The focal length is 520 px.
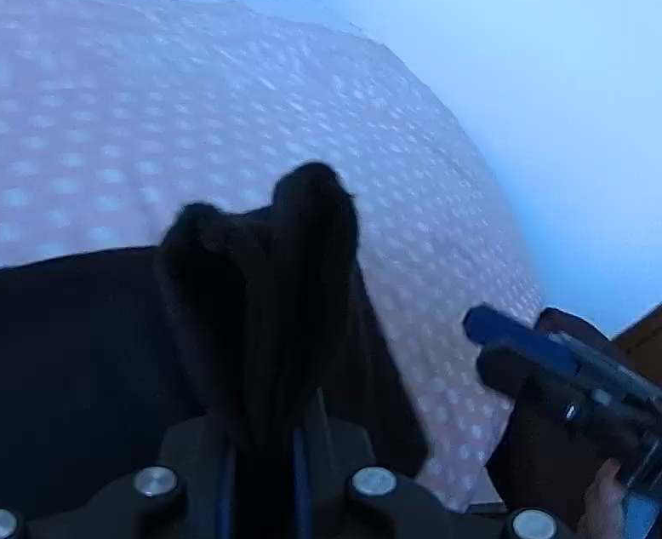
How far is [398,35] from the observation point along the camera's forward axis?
133.7cm

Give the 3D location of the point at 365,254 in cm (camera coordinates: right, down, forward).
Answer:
(2.2, -1.0, 33.6)

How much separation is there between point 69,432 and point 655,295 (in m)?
1.437

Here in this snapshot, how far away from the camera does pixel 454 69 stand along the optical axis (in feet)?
4.267

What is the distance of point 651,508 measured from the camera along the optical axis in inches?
7.91

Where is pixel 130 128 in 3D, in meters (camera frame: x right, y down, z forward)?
(-0.108, -0.077, 0.263)

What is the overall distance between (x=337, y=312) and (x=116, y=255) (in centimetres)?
13.2

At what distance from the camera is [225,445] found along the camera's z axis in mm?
93

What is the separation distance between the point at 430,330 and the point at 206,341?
26.5 centimetres

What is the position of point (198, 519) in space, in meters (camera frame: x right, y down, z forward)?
(-0.020, 0.040, 0.074)

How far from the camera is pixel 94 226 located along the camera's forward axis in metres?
0.205

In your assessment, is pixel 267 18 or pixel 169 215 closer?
pixel 169 215

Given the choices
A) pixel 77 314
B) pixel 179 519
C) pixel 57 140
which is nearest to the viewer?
pixel 179 519

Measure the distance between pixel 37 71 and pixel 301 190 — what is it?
229 millimetres

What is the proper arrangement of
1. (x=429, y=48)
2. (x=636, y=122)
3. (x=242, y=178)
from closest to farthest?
(x=242, y=178)
(x=636, y=122)
(x=429, y=48)

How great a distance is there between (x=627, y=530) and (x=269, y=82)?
0.406 meters

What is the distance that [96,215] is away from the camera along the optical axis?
0.209 m

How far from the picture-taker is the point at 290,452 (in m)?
0.099

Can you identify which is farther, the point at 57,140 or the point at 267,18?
the point at 267,18

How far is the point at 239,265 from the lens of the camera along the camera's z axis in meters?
0.098

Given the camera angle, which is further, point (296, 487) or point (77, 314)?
point (77, 314)

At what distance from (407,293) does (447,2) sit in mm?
1202

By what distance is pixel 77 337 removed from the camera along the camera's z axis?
160 mm
